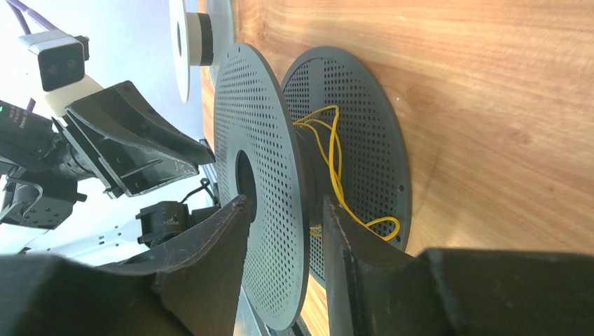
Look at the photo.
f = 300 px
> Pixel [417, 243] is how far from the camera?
16.2cm
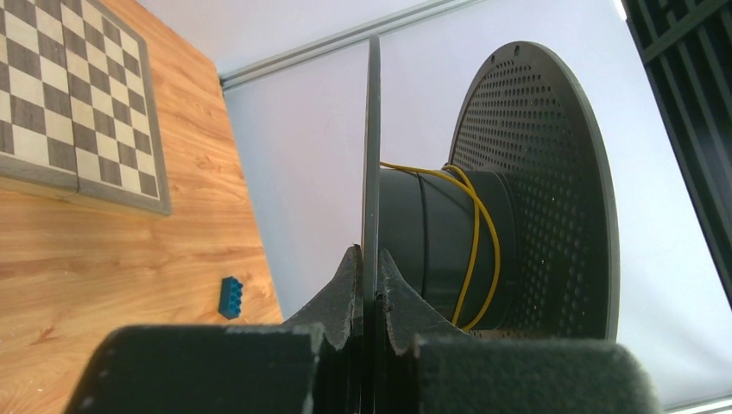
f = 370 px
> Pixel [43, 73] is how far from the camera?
37.4cm
